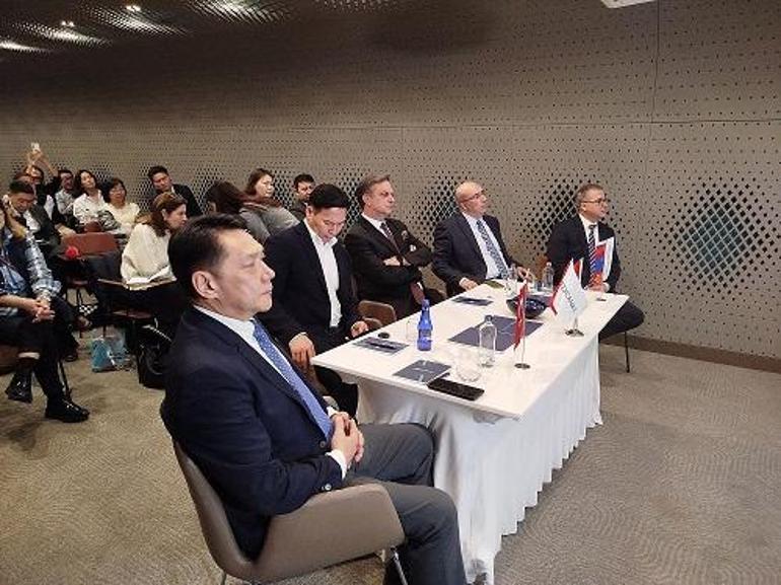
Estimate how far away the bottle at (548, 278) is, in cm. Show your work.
Edge pixels: (547, 261), (547, 291)
Real size: about 16.2 cm
Size in pixels = 291 - 261 = 30 px
Focal length: about 540 px
Depth = focal length * real size / size in pixels = 540 * 16.2 / 30 = 291.6 cm
